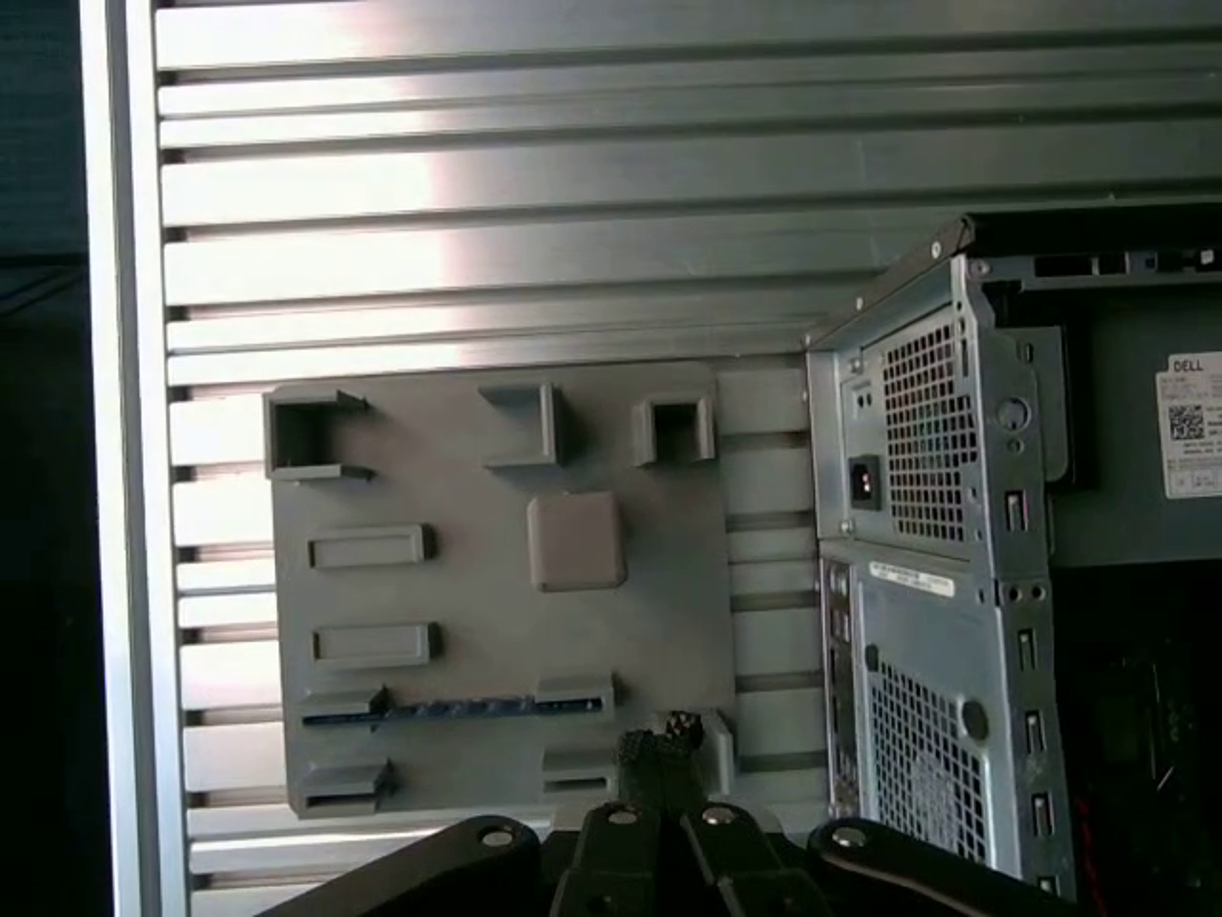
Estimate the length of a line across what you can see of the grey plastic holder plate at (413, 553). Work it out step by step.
Actual size ≈ 21.7 cm
Edges: (277, 601), (725, 575)
Size in pixels = √((725 − 277)² + (601 − 575)²) = 449 px
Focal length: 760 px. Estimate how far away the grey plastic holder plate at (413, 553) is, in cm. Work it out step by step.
Depth = focal length × actual size / size in pixels = 760 × 21.7 / 449 = 36.7 cm
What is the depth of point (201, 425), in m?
0.37
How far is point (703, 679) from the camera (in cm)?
36.7
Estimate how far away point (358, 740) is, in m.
0.36
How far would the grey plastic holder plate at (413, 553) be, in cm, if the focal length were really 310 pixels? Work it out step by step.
Depth = focal length × actual size / size in pixels = 310 × 21.7 / 449 = 15.0 cm
